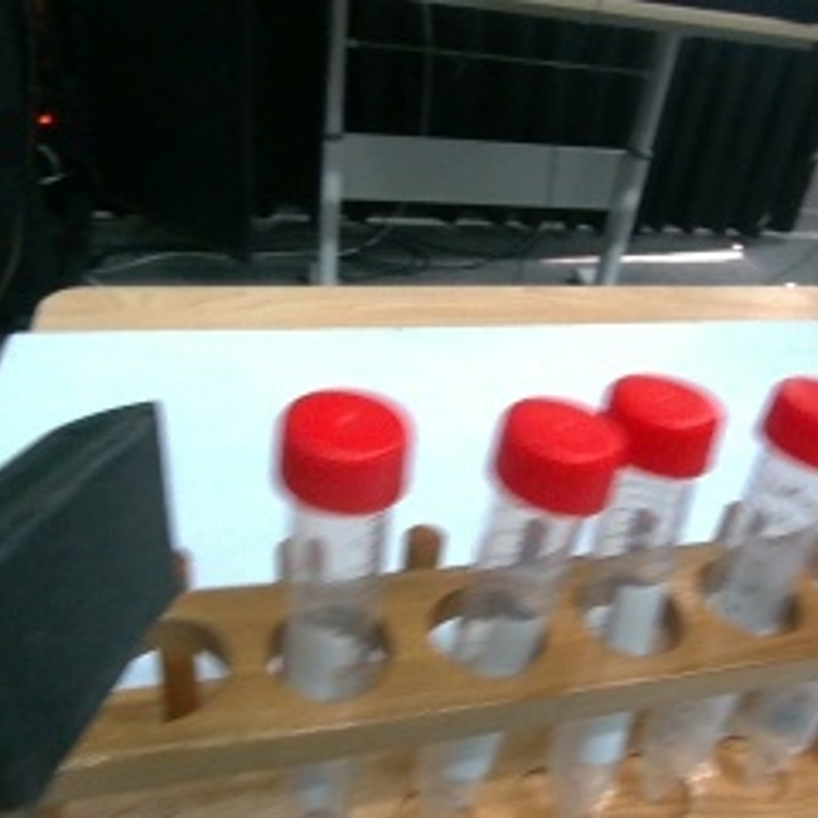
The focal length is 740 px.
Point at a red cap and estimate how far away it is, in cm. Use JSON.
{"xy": [560, 448], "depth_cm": 11.5}
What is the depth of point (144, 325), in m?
0.43
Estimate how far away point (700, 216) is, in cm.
250.4
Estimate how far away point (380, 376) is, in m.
0.38
